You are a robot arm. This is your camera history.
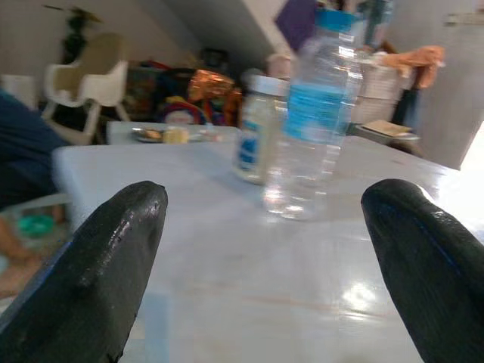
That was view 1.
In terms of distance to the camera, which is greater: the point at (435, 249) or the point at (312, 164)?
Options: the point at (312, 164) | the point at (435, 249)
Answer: the point at (312, 164)
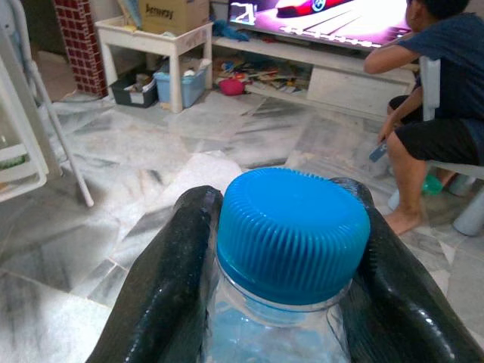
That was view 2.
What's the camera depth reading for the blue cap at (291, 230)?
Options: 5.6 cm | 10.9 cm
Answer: 5.6 cm
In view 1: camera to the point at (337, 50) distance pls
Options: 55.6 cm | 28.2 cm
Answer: 28.2 cm
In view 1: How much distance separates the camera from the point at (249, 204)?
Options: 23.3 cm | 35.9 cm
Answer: 35.9 cm
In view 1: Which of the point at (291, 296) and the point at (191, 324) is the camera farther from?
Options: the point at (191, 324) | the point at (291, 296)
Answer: the point at (291, 296)
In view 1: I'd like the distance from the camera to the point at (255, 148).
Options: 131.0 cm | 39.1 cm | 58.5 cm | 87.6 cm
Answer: 39.1 cm
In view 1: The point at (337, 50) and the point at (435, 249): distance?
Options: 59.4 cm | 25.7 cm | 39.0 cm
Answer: 25.7 cm
